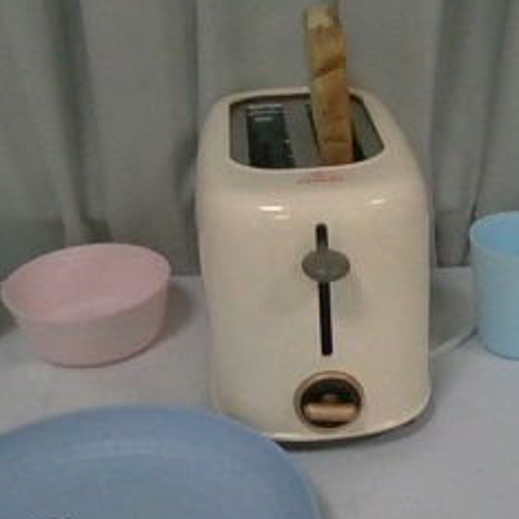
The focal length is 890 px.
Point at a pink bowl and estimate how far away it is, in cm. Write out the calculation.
Position in the image: (109, 289)
Edge pixels: (5, 304), (165, 304)
Apparent size = 165 - 5 = 160 px
True size ~ 11.5 cm
Depth = focal length * true size / apparent size = 890 * 11.5 / 160 = 64.0 cm
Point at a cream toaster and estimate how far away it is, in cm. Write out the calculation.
Position in the image: (316, 251)
Edge pixels: (202, 265), (429, 265)
Apparent size = 429 - 202 = 227 px
True size ~ 12.6 cm
Depth = focal length * true size / apparent size = 890 * 12.6 / 227 = 49.4 cm
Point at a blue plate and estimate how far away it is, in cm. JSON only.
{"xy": [191, 515], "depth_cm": 48.0}
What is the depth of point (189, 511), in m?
0.48
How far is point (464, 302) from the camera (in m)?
0.68
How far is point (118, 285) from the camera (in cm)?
67.6
